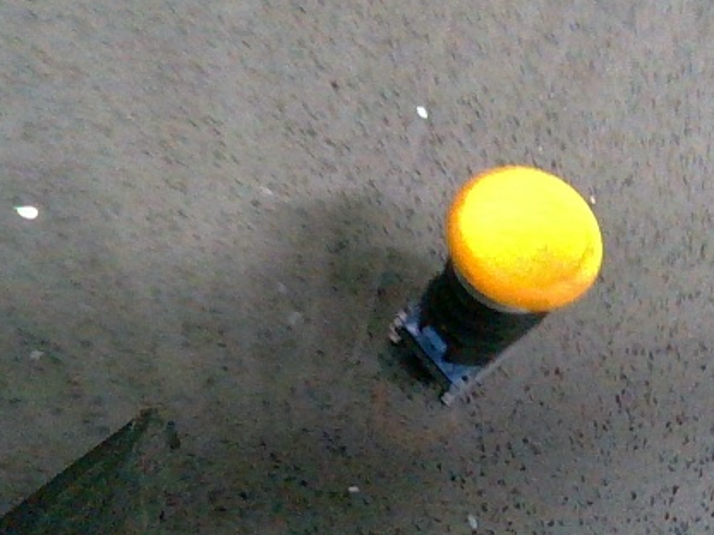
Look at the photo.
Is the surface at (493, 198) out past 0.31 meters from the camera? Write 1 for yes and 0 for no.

0

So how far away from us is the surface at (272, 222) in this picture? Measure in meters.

0.234 meters.

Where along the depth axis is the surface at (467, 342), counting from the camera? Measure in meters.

0.181 meters.

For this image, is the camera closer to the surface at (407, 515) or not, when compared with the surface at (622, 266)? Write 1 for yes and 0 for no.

1

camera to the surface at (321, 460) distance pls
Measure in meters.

0.194 meters.

